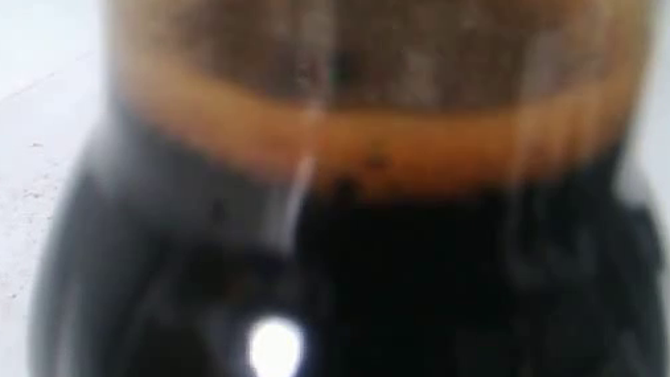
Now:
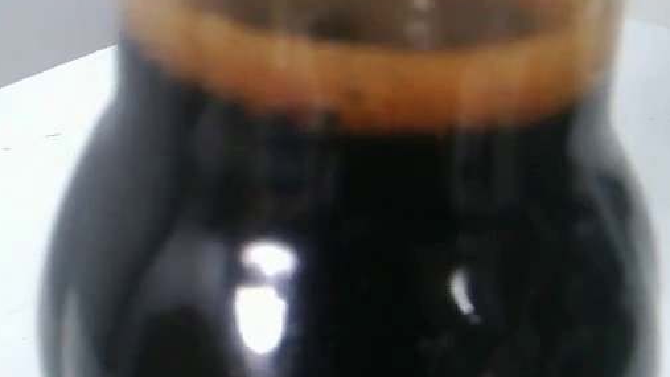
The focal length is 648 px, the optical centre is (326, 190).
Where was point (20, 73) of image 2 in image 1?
out of view
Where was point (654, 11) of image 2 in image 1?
out of view
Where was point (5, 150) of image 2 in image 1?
out of view
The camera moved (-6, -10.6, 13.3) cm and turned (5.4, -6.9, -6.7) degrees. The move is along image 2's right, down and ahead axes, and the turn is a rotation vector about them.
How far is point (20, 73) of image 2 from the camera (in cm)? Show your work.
Match in image 1: out of view, so can't triangulate
Depth ≈ 43.9 cm
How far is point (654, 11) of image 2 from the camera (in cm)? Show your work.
Match in image 1: out of view, so can't triangulate
Depth ≈ 58.6 cm
